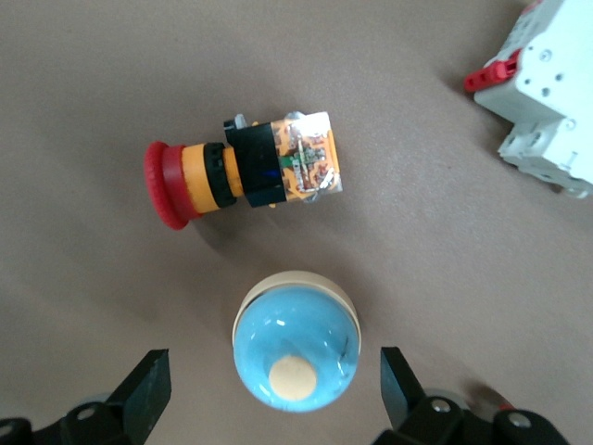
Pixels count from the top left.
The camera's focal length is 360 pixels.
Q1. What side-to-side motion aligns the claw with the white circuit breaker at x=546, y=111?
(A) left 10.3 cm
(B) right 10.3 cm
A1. (B)

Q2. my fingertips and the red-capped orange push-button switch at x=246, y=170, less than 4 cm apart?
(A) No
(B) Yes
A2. (A)

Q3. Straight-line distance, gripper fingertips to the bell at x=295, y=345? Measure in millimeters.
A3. 19 mm.

